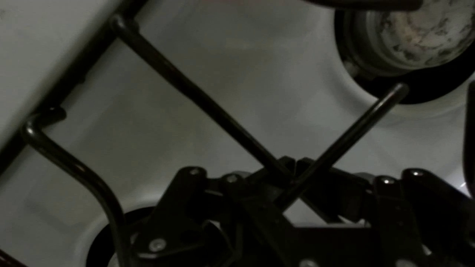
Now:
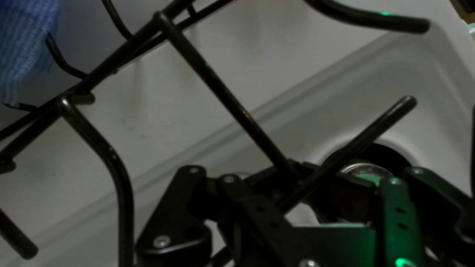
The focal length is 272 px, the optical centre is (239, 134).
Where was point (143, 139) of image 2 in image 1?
[7, 21]
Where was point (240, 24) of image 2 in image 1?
out of view
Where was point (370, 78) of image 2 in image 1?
out of view
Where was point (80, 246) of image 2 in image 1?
[4, 234]
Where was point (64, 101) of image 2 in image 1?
moved
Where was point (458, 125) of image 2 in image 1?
out of view
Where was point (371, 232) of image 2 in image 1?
on the gripper
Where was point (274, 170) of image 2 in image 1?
on the gripper
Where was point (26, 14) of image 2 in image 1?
out of view
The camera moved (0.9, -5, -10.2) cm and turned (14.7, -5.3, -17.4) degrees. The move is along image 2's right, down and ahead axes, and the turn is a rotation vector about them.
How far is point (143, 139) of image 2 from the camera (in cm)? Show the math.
In image 1: (7, 21)
Lens distortion: small
With the camera's turn undone = (7, 21) rotated by (-14.7, 5.3, 17.4) degrees = (92, 50)
Parallax in y = 50 - 139 = -89 px
Pixels from centre = 50 - 134 = -84 px
Depth = (focal length * move down - pixels from centre * move ahead) / parallax = (272 * (-5) - (-84) * (-10.2)) / (-89) = (-1360 - 856.8) / (-89) = -2216.8 / (-89) = 24.9 cm
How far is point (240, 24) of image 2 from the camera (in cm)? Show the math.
In image 1: out of view, so can't triangulate
Depth by eye ≈ 24.3 cm
